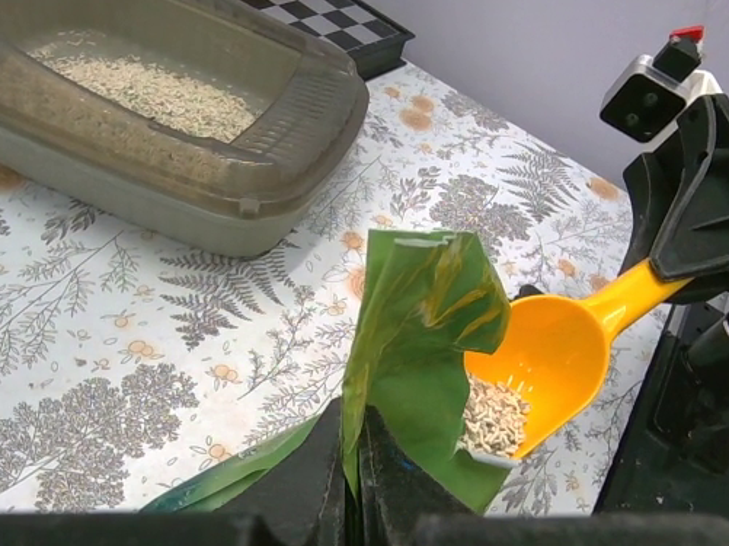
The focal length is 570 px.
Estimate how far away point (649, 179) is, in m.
0.352
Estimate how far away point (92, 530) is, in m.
0.033
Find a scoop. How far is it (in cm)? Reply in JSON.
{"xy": [552, 355], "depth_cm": 27.5}
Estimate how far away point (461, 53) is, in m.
0.746
